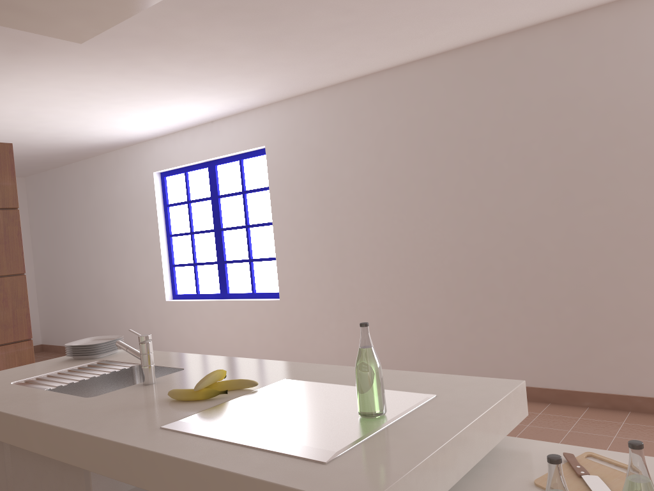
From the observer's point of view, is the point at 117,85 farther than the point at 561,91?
Yes

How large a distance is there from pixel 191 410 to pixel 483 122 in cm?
307

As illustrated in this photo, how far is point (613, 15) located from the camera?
11.2ft

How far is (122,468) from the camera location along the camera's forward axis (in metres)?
1.39

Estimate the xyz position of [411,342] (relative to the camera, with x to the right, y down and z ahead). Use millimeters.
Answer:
(662, 757, 4430)

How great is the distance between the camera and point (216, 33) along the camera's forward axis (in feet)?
10.9

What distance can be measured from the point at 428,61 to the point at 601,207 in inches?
63.4

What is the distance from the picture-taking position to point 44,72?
3.71 m

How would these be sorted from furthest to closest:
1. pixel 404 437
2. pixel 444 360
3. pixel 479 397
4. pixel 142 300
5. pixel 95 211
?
pixel 95 211 > pixel 142 300 > pixel 444 360 > pixel 479 397 > pixel 404 437

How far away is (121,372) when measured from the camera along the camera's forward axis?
232 cm

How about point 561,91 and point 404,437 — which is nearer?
point 404,437

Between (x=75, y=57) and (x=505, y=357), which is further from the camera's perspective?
(x=505, y=357)

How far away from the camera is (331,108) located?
4.74 metres

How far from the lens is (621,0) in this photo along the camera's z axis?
11.1 ft

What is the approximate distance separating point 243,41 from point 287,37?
0.90 feet

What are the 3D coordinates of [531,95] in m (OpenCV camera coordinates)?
(1.35, -0.99, 3.74)

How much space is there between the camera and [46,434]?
1622 millimetres

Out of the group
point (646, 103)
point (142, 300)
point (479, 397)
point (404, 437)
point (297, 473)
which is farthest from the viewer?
point (142, 300)

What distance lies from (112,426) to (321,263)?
135 inches

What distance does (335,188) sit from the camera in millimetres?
4772

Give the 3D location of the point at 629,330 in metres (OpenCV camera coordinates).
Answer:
(1.86, 0.53, 3.49)

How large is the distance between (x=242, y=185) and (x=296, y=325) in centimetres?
149

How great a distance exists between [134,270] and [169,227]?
0.75 meters
